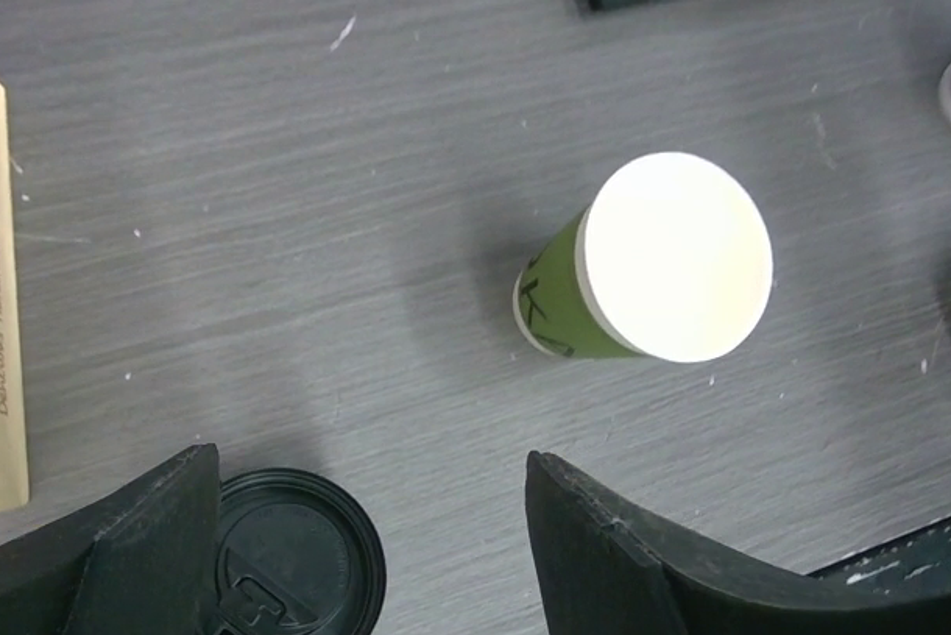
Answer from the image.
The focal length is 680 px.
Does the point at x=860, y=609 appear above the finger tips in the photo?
no
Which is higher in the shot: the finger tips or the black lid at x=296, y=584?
the finger tips
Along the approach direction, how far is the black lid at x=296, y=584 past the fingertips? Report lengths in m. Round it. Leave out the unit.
0.04
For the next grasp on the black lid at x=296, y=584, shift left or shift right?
left
